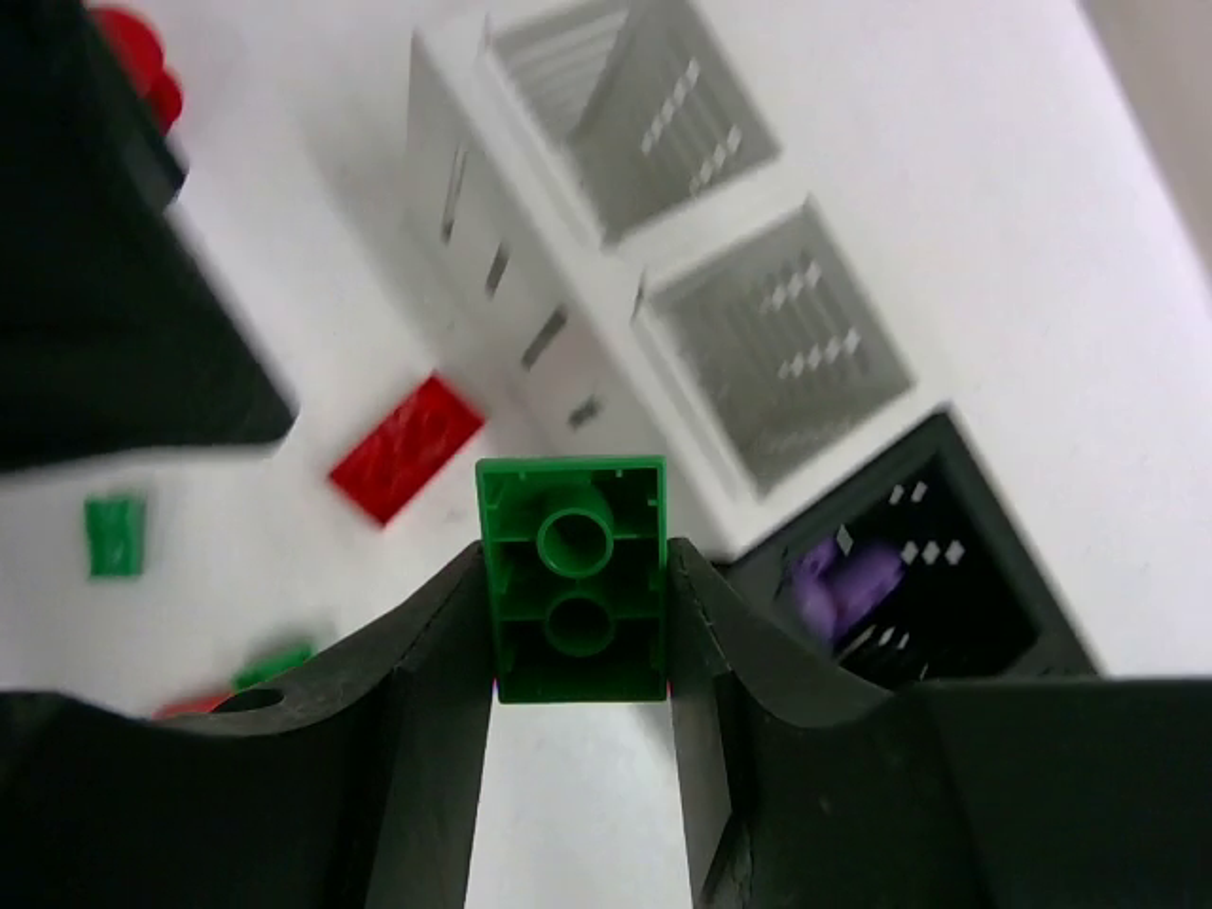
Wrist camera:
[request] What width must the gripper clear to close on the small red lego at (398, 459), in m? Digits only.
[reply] 0.030
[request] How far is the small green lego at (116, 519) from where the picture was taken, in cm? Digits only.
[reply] 28.4
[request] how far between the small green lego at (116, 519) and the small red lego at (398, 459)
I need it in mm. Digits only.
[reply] 108
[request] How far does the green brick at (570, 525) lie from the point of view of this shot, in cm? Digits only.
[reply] 13.3
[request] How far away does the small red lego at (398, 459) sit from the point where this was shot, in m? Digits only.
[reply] 0.311
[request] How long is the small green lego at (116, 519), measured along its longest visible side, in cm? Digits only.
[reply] 3.1
